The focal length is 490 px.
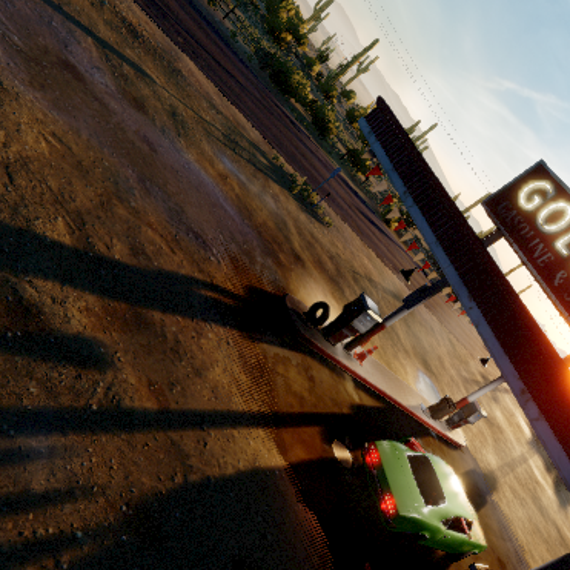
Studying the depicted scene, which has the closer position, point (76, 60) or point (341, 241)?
point (76, 60)

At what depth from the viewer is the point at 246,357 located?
32.1ft

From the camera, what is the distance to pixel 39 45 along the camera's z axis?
11210mm

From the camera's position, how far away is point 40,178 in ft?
27.7

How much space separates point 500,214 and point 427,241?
115 inches

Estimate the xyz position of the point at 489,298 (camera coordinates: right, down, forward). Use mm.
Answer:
(3208, 215, 7358)

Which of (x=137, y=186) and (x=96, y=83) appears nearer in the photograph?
(x=137, y=186)

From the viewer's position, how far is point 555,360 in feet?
19.8

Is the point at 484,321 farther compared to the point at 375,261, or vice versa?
the point at 375,261

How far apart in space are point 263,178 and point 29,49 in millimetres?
8100

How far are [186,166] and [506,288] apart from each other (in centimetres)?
887

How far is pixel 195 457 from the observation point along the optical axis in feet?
22.6

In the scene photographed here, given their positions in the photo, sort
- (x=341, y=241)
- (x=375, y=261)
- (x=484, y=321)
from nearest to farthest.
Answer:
(x=484, y=321), (x=341, y=241), (x=375, y=261)

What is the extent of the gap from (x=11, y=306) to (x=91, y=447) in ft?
6.28

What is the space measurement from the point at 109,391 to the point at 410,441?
761 cm

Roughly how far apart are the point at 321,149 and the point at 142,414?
27796 millimetres

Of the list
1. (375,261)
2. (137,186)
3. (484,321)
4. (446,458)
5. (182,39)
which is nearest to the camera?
(484,321)

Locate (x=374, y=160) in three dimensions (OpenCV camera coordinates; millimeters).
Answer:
(10864, -14273, 59918)

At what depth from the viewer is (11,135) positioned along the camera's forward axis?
28.1ft

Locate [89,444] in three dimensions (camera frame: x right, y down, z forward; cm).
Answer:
(-218, 186, 581)

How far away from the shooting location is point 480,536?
35.9 feet

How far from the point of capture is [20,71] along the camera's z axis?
32.9 ft

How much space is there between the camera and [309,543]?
24.6 ft
